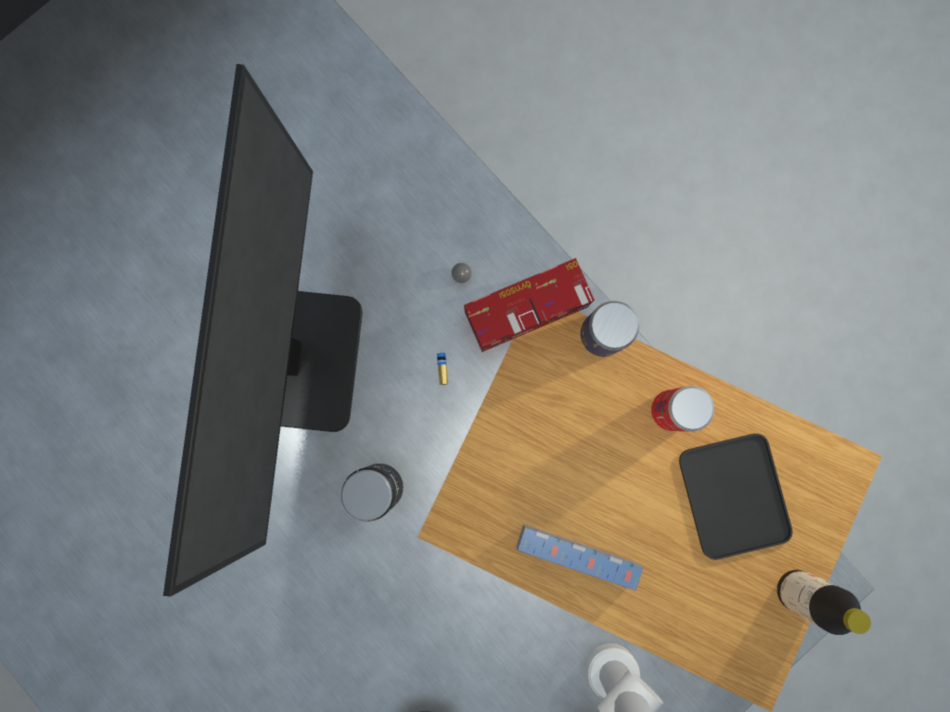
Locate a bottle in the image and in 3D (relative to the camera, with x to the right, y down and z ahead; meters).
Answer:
[822,603], at (0.477, 0.340, 1.056)

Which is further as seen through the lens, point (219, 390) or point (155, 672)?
point (155, 672)

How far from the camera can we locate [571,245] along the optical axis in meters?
2.011

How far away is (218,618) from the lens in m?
1.202

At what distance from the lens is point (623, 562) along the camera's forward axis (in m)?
1.163

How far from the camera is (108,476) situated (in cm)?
122.4

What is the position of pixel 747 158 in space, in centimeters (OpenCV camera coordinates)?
(71.9, -52.3, 203.0)

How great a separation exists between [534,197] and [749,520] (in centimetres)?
109.4

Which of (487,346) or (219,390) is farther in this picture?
(487,346)

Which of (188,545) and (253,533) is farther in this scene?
(253,533)

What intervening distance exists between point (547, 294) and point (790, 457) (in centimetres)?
46.9

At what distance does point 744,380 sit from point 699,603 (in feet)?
2.982

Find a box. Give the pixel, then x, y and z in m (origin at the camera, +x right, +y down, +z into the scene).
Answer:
[529,304], at (0.083, -0.078, 1.168)

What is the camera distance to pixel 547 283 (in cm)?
117.1

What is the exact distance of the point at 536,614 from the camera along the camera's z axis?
3.937ft

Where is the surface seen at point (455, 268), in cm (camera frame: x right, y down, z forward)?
(-3.2, -13.9, 122.2)

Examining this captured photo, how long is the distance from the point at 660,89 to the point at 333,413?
1359 millimetres

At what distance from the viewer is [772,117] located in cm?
204.0

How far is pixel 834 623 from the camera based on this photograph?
1037 millimetres
